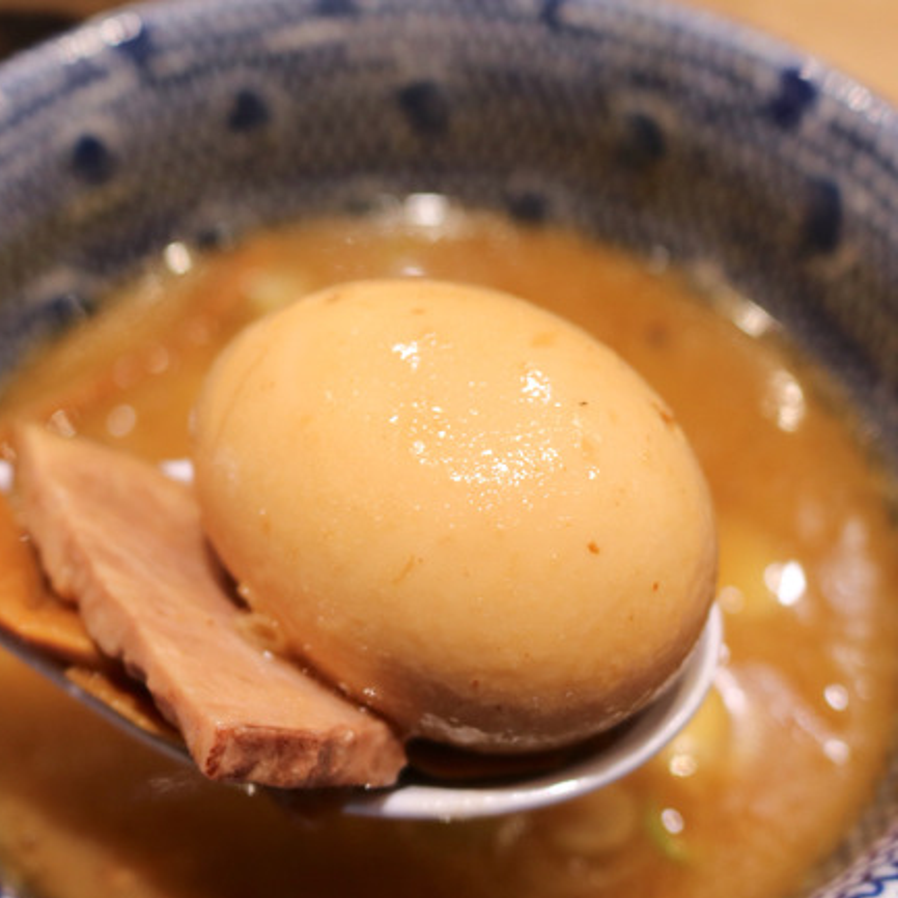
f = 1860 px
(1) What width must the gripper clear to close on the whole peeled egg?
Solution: About 0.041 meters.
